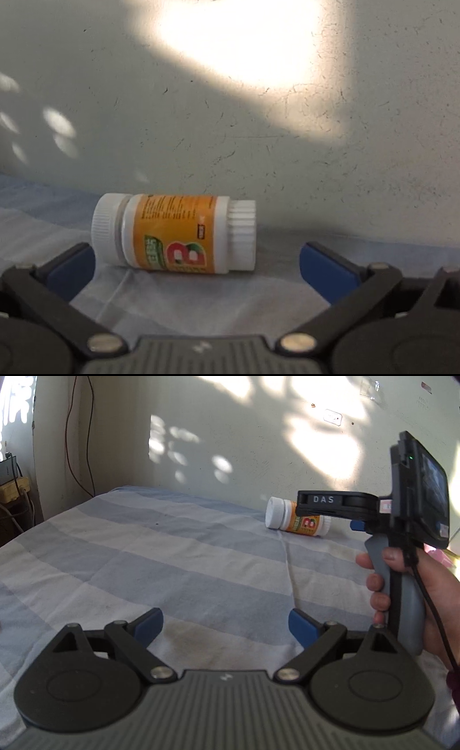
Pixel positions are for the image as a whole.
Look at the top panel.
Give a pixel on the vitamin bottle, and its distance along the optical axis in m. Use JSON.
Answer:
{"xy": [174, 233], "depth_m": 0.193}

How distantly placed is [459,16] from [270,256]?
21.2 centimetres

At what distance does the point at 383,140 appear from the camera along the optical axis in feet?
0.689

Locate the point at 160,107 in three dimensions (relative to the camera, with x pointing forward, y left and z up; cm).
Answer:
(24.8, 5.4, 6.2)

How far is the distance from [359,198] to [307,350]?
19.9 cm

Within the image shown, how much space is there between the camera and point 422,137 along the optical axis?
0.654 feet

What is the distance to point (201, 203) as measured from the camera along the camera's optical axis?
0.667ft

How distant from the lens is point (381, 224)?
241 millimetres

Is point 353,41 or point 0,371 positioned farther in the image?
point 353,41

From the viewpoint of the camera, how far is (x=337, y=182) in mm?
236

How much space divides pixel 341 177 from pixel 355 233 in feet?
0.168

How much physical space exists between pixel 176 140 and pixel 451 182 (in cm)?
22.1

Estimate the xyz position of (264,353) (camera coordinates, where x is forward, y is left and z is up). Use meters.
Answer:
(0.056, -0.007, -0.031)

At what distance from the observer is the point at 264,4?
0.188 m

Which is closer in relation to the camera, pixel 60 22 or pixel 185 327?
pixel 185 327

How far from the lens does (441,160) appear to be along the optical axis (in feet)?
0.663

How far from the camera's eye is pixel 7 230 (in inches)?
9.88

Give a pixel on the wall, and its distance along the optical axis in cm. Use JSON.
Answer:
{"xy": [238, 66], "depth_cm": 21.5}

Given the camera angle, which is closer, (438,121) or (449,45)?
(449,45)
